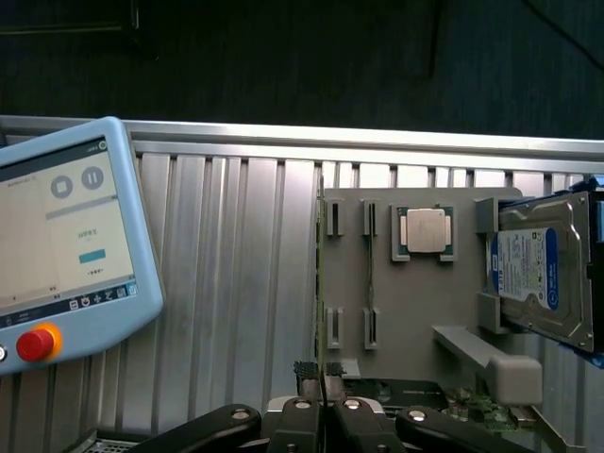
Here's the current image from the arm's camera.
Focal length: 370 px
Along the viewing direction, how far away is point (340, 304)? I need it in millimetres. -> 380 mm
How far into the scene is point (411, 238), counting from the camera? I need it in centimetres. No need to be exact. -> 37 cm
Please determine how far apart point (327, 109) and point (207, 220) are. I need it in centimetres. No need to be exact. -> 97 cm
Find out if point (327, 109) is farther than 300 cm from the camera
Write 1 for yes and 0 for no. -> 0
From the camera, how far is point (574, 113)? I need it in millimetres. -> 1239 mm
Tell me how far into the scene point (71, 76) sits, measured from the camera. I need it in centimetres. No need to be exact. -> 132 cm
